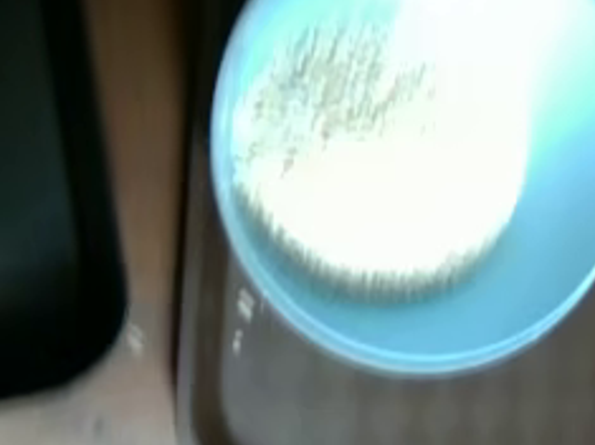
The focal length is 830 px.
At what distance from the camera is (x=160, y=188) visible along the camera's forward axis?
24.3cm

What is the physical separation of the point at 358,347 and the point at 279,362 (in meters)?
0.044

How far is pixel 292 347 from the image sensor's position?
0.838 ft

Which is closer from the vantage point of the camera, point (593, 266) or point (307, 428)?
point (593, 266)

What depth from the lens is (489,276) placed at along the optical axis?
0.250 metres

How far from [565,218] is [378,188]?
0.057 m

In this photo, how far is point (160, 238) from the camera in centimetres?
24.4

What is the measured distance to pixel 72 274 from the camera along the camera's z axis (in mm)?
235

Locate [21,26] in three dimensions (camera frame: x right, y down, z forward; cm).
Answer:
(-7.4, -5.3, 22.7)

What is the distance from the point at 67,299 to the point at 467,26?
14.3 centimetres

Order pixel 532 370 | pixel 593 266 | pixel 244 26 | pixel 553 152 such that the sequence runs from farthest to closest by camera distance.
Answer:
pixel 532 370 → pixel 553 152 → pixel 593 266 → pixel 244 26

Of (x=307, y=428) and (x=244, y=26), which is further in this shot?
(x=307, y=428)

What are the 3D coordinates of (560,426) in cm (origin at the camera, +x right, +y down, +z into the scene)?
(9.3, 7.2, 28.3)

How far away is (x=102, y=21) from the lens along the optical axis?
0.235 m

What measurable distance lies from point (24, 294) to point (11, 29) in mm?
72

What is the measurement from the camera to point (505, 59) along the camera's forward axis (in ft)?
0.828

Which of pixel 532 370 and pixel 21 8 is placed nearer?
pixel 21 8

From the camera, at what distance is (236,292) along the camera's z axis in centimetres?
24.9

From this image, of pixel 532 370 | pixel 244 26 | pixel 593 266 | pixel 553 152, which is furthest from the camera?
pixel 532 370

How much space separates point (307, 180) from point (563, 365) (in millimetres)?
117

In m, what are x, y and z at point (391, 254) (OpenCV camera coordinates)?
(0.029, 0.010, 0.248)

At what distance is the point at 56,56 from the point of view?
23.0 centimetres
